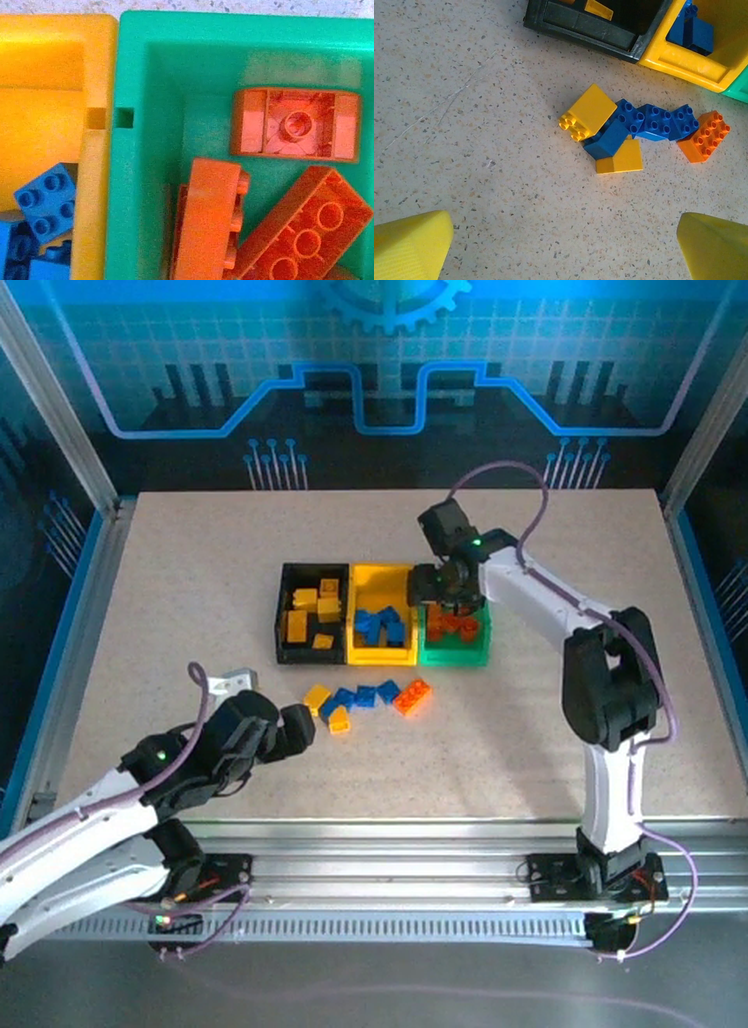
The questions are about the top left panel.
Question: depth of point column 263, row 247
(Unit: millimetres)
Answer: Approx. 145 mm.

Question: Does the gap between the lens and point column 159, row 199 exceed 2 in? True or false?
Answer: True.

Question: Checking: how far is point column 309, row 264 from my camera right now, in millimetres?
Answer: Approx. 147 mm.

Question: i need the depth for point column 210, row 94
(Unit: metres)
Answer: Approx. 0.178 m.

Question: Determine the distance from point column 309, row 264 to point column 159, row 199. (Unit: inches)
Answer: Approx. 2.9 in.

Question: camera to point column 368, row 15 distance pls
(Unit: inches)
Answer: Approx. 7.1 in.

